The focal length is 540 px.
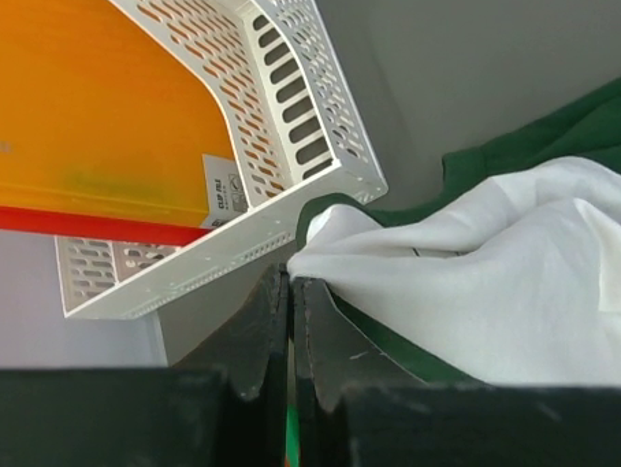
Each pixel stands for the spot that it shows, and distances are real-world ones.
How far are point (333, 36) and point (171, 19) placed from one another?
0.525ft

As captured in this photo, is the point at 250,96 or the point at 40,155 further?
the point at 250,96

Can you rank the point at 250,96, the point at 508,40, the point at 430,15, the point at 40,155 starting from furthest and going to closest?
the point at 250,96
the point at 430,15
the point at 508,40
the point at 40,155

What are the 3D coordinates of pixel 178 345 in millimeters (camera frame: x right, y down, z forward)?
(-138, 117, 557)

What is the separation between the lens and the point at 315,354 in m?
0.085

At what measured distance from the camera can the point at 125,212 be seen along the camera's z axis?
377 mm

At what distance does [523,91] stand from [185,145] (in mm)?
269

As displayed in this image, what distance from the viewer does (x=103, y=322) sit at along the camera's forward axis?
0.576 metres

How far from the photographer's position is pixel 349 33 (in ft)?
1.645

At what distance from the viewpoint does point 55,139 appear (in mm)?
345

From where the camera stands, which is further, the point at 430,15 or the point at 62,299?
the point at 62,299

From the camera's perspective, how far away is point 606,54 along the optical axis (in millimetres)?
384

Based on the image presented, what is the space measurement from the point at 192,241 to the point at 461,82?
0.260m

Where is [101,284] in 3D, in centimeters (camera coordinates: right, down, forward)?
(-22.6, 5.5, 57.1)

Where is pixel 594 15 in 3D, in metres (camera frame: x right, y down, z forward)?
(0.209, -0.160, 0.392)

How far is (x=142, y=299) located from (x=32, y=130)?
0.244 meters

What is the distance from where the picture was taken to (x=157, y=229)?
1.359 ft

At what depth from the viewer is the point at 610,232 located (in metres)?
0.284

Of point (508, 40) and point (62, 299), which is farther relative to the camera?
point (62, 299)

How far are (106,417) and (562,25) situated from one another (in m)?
0.454

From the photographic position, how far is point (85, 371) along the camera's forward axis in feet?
0.114

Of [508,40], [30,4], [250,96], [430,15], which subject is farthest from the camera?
[250,96]

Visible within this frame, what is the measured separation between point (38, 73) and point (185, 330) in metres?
0.297
